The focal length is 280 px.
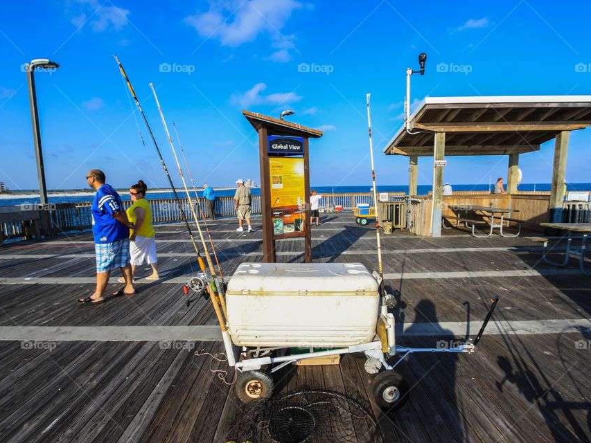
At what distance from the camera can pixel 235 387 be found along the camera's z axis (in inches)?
98.9

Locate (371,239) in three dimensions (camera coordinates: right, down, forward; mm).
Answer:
(2681, 648, 9687)

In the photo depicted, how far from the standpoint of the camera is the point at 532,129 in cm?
924

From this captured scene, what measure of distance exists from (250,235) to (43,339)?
7.56 m

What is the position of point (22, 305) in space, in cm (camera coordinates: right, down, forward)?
(-439, 136, 459)

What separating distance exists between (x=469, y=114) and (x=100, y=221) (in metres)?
10.6

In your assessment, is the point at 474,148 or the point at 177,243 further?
the point at 474,148

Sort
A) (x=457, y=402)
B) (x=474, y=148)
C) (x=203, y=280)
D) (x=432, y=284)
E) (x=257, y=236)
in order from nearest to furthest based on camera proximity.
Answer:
(x=457, y=402) → (x=203, y=280) → (x=432, y=284) → (x=257, y=236) → (x=474, y=148)

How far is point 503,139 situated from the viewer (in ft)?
38.6

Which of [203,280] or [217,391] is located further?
[203,280]

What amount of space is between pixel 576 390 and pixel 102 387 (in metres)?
4.30

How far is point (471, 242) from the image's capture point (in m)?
8.85

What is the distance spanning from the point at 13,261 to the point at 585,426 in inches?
440

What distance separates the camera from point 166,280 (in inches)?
225

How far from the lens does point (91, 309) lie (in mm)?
4415

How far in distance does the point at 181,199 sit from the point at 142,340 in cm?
1628

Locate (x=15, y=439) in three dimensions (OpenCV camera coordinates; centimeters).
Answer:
(-207, 161, 211)

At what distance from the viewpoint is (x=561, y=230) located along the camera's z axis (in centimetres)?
987

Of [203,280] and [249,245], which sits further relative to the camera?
[249,245]

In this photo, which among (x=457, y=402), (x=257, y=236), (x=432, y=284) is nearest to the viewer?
(x=457, y=402)

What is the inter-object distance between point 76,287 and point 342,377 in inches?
213

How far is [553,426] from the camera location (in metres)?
2.06

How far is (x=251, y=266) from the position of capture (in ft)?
8.45
